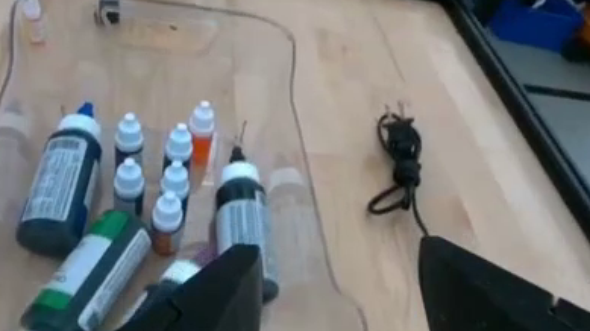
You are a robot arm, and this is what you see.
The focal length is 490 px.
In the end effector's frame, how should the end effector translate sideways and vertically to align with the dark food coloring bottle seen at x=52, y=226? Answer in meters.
0.143 meters to the left and 0.065 meters down
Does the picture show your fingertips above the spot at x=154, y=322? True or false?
true
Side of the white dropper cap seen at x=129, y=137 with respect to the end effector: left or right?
left
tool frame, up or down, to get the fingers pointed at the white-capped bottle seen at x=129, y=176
down
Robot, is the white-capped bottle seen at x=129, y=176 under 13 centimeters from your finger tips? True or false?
false
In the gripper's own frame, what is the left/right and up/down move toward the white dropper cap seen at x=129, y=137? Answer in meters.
0.116 meters to the left and 0.033 meters down
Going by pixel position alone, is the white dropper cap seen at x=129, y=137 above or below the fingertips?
above
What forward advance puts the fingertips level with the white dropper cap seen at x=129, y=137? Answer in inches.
approximately 8.1 inches
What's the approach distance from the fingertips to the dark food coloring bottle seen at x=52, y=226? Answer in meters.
approximately 0.144 meters
